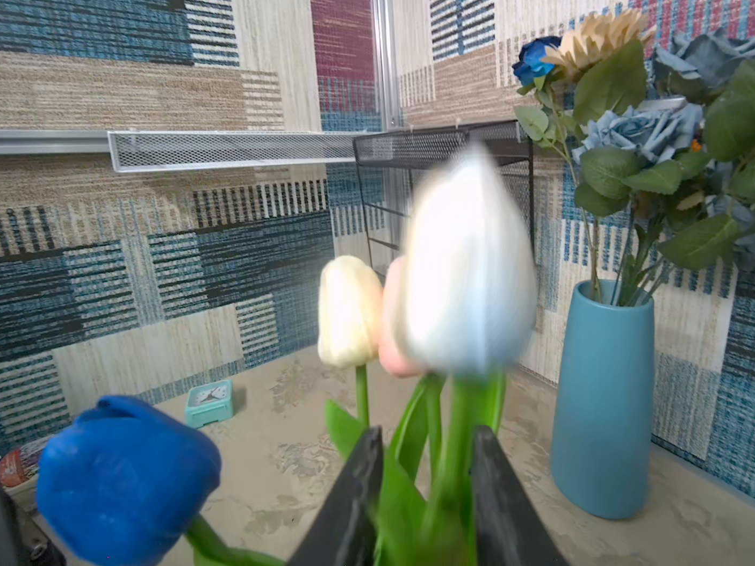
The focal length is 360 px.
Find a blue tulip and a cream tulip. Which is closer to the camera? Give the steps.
Blue tulip: pixel (129, 478), depth ≈ 9.7 cm
Cream tulip: pixel (349, 310), depth ≈ 13.9 cm
Comparison: 9.7 < 13.9
Answer: blue tulip
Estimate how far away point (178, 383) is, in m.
0.67
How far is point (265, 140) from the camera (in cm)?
65.3
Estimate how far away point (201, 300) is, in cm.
66.8
